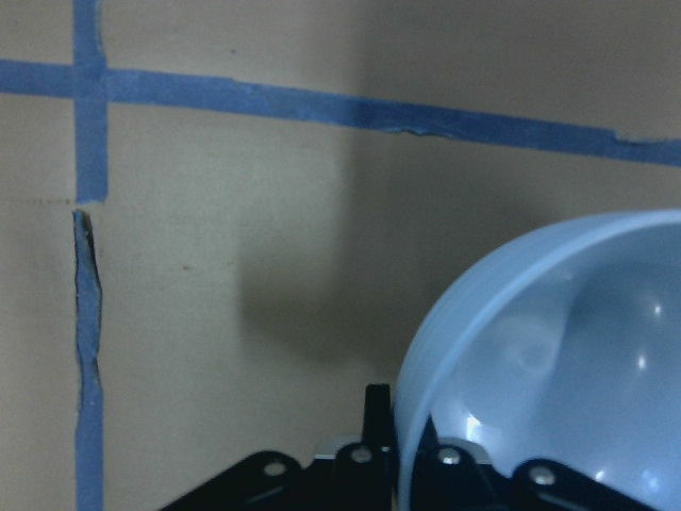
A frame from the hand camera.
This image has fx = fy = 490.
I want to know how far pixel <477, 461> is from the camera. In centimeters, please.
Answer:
Approximately 11.5 centimeters.
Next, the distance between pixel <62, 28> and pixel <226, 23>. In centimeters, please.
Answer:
roughly 5.1 centimeters
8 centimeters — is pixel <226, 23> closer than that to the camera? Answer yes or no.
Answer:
No.
